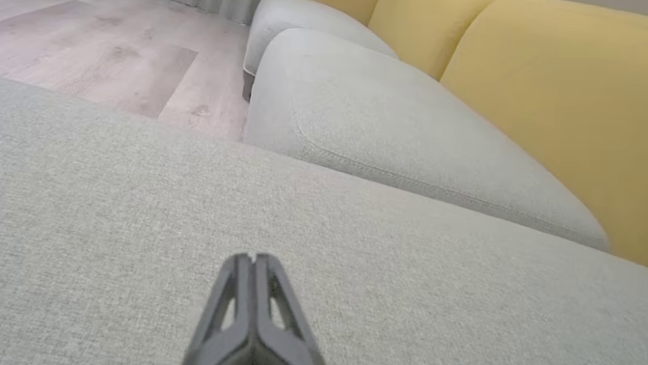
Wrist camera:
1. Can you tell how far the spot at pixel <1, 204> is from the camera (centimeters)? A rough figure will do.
Roughly 23 centimeters.
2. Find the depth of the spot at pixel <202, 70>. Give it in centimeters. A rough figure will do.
204 centimeters or so.
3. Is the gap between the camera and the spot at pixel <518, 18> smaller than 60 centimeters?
No
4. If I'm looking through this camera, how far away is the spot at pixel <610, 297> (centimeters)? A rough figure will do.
42 centimeters.
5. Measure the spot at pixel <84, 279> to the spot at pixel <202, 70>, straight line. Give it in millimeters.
Looks like 1954 millimeters.
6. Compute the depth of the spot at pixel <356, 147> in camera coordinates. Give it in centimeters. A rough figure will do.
Somewhere near 68 centimeters.
